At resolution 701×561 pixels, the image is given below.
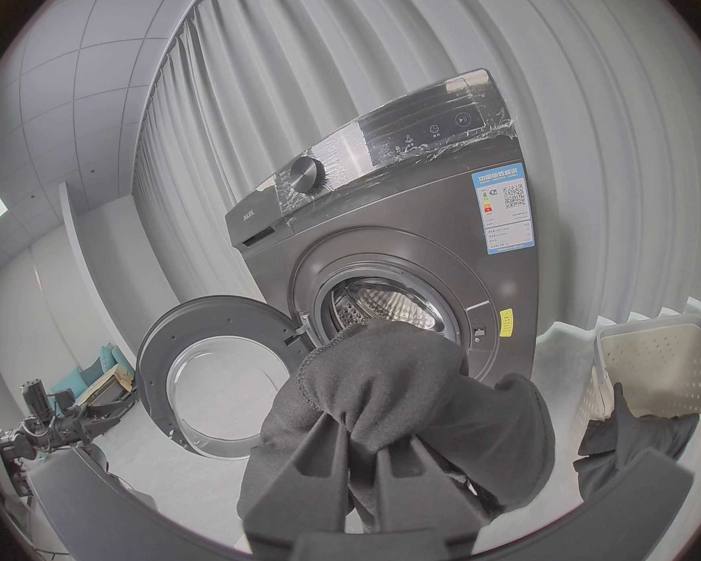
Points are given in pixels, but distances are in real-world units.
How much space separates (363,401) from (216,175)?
5.171 ft

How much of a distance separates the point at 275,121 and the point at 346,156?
0.899 m

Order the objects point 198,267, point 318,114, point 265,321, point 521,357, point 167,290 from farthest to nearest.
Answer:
point 167,290, point 198,267, point 318,114, point 265,321, point 521,357

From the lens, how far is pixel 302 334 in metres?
0.506

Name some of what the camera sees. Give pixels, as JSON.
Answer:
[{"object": "basket", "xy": [661, 364]}, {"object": "garment", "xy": [404, 388]}]

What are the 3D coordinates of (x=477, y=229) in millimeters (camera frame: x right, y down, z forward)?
(169, -70, 247)

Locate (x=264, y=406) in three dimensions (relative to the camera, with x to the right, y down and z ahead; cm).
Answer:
(-22.1, 32.0, 45.6)

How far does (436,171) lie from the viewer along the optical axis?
9.35 inches

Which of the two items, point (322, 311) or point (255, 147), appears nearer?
point (322, 311)

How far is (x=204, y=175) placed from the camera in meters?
1.223

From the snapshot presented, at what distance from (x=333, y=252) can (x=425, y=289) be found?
175 millimetres

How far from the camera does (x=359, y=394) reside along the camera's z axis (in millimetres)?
68

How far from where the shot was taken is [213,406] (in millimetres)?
396

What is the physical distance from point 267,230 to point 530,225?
459 mm

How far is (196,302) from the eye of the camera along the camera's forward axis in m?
0.382

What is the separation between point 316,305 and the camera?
46.0 cm

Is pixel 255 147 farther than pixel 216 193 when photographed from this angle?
No

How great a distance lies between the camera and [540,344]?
656mm
